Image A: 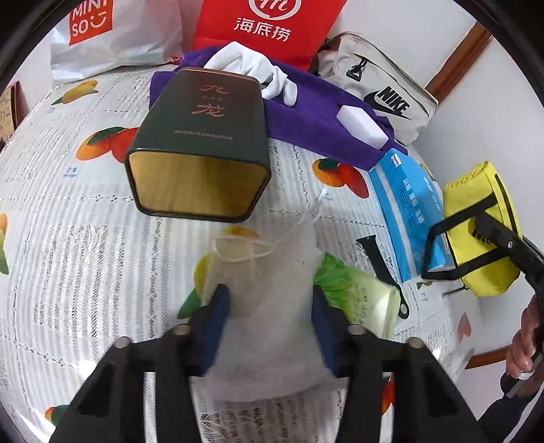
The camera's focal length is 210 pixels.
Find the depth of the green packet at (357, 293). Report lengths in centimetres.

about 12 centimetres

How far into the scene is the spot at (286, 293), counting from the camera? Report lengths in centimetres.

about 12 centimetres

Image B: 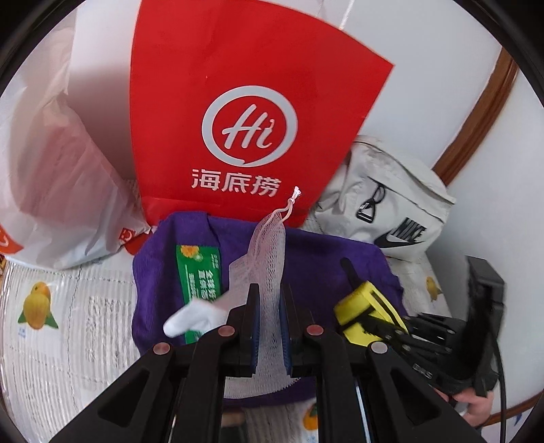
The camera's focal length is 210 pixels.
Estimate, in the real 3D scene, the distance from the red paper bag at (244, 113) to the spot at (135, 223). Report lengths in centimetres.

about 20 centimetres

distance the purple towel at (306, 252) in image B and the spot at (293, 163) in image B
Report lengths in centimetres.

about 14 centimetres

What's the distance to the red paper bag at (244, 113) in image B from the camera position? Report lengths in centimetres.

about 15 centimetres

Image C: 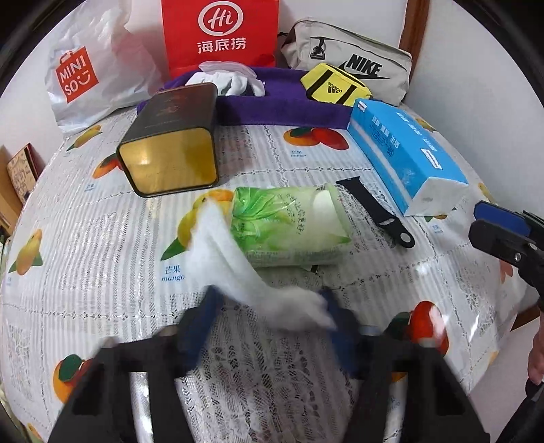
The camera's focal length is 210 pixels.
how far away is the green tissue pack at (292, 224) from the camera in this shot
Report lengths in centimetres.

about 12 centimetres

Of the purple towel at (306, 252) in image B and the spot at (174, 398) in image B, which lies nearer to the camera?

the spot at (174, 398) in image B

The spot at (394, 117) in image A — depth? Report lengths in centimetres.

about 36 centimetres

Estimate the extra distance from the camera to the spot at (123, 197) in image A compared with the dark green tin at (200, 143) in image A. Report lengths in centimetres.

about 3 centimetres

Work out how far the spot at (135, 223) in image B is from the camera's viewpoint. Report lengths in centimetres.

about 24 centimetres

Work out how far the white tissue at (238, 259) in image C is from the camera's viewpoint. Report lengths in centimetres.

about 11 centimetres

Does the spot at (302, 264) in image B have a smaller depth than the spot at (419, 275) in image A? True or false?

false

